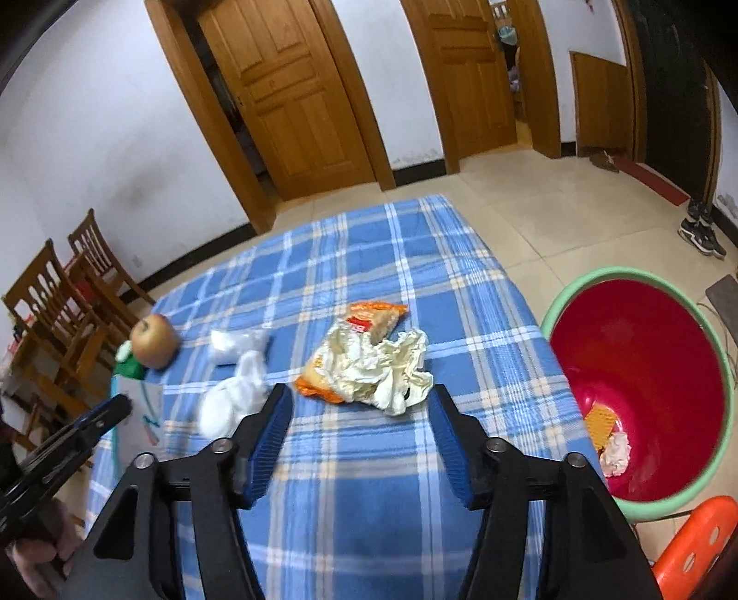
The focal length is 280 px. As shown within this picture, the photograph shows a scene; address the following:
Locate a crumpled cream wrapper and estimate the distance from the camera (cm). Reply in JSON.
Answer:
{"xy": [378, 365], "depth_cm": 17.2}

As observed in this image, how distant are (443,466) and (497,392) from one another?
6.2 cm

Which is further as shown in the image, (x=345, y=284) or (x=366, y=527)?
(x=345, y=284)

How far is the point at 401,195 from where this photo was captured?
1601 millimetres

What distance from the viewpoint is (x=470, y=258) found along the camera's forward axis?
265mm

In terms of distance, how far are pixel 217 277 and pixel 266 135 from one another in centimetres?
183.4

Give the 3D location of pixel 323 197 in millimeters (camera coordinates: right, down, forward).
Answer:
(-286, -847, 1917)

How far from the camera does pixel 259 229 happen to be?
1801 millimetres

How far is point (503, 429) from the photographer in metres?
0.16

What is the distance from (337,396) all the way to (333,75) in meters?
1.87

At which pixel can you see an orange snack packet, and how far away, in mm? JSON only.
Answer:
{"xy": [369, 319], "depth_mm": 228}

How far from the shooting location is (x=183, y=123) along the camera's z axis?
1152mm

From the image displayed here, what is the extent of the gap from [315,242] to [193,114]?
1616mm

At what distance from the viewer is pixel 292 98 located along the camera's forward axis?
143.2cm

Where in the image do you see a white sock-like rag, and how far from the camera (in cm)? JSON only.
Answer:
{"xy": [231, 397], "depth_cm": 17.3}

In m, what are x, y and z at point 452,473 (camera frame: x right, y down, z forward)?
(0.028, 0.050, 0.077)

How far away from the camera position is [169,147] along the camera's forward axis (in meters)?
1.24

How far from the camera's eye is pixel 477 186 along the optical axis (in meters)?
1.46

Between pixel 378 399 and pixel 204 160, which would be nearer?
pixel 378 399

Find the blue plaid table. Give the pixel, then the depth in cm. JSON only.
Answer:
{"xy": [369, 508], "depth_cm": 14.8}

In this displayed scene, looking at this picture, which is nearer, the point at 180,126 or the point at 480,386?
the point at 480,386
